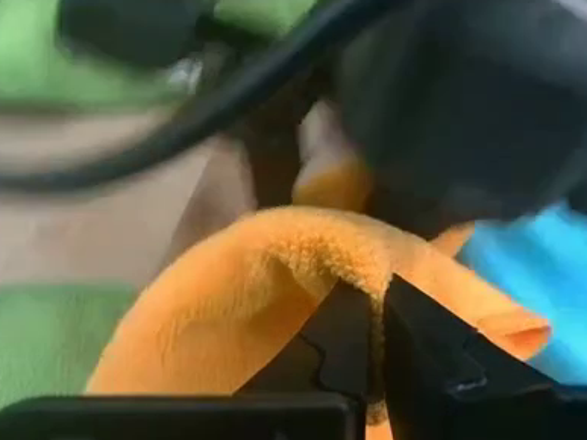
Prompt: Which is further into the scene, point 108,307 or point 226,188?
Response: Point 226,188.

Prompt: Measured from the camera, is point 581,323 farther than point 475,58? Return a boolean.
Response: True

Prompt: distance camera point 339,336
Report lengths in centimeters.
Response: 7.4 centimeters.

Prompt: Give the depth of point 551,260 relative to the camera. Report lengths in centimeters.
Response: 23.8 centimeters.

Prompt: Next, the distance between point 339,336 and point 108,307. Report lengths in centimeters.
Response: 12.2 centimeters.

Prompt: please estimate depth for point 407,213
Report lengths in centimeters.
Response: 15.9 centimeters.

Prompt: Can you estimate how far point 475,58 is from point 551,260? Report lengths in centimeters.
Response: 19.0 centimeters.

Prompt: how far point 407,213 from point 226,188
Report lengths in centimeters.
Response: 8.9 centimeters.

